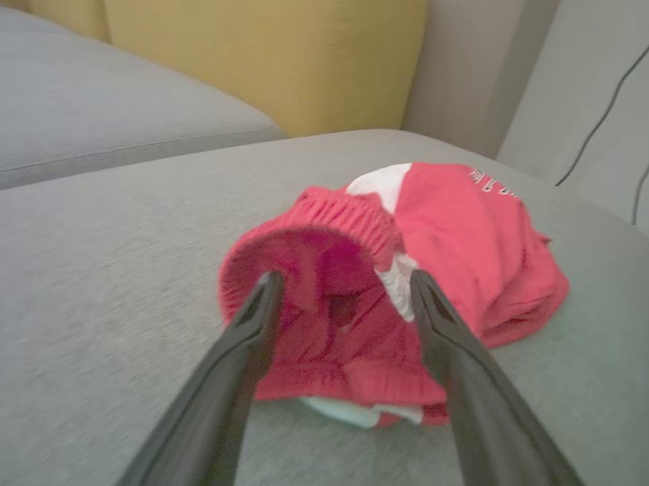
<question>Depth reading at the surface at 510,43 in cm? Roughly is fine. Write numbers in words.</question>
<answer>Sixty-six centimetres</answer>
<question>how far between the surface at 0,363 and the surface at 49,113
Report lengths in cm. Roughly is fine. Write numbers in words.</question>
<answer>Forty-nine centimetres</answer>
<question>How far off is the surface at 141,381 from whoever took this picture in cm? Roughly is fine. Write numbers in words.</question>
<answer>Fifteen centimetres</answer>
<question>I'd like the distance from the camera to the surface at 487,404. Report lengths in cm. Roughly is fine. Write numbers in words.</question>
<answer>Six centimetres</answer>
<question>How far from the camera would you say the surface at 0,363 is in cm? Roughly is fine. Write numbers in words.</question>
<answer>Fourteen centimetres</answer>
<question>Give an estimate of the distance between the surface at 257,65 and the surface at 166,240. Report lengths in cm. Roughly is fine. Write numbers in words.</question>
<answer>Sixty-five centimetres</answer>
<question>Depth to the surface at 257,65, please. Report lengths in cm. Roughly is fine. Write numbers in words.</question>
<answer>Seventy-five centimetres</answer>
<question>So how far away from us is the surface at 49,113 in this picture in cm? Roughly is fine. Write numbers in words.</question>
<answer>Forty-nine centimetres</answer>
